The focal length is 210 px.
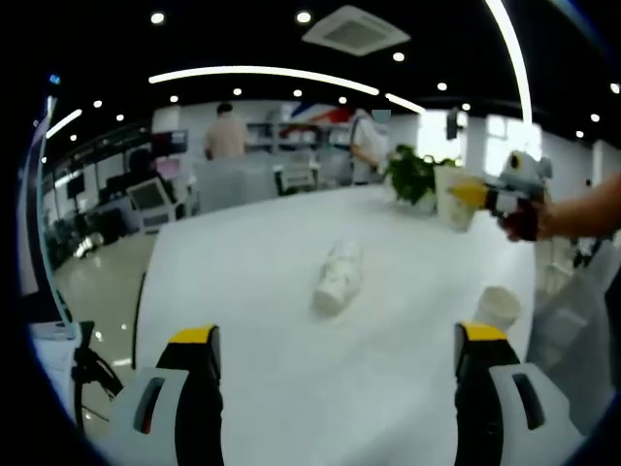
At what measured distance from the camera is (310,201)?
3.509ft

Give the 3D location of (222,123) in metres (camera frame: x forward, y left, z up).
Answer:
(1.788, 1.206, 1.268)

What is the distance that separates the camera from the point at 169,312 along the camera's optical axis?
1.008 ft

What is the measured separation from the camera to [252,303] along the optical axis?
1.207 feet

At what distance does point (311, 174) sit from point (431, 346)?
3050 millimetres

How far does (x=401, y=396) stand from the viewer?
0.659ft

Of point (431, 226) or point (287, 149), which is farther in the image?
point (287, 149)

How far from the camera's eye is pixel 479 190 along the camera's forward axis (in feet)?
0.682

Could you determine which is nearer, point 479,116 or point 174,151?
point 174,151

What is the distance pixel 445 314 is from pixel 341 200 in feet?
2.797

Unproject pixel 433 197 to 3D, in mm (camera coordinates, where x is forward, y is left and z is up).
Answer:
(839, -454, 186)

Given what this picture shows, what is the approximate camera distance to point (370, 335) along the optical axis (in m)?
0.306

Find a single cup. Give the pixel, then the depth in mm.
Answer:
[499,308], 208 mm

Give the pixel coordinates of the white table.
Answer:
(243, 320)

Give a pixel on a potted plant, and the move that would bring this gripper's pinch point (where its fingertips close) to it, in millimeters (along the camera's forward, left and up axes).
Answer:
(412, 175), offset (639, -328, 307)

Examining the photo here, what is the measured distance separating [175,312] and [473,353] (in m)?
0.463

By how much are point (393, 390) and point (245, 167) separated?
1146mm

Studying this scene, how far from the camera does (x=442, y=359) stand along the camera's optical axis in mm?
245

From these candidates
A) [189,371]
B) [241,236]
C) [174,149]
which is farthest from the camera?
[174,149]

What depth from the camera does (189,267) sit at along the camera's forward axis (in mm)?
462
